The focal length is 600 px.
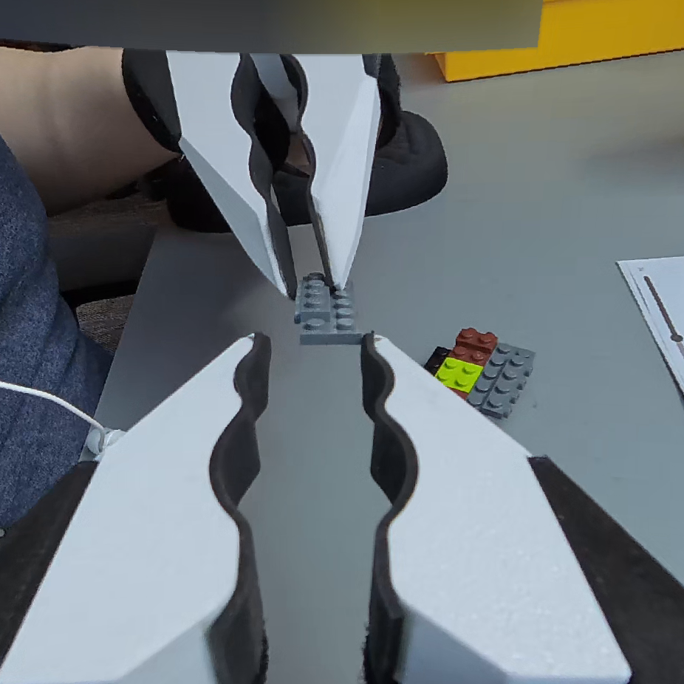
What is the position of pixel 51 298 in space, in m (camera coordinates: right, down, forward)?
(-0.139, -0.020, 0.281)

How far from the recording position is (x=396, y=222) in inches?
14.41

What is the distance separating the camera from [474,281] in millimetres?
311

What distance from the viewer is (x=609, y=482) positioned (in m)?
0.212

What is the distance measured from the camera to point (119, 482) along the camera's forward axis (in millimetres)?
87

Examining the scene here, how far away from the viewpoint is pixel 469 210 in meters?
0.365

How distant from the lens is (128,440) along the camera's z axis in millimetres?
97

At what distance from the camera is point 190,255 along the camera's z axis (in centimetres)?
36.2

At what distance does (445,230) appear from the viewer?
35.1 cm

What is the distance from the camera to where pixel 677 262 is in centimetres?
30.4

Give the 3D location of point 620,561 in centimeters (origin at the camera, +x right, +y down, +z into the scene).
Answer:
(3.6, 2.9, 7.6)

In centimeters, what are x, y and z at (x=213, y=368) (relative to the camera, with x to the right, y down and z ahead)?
(-2.6, 0.6, 11.6)
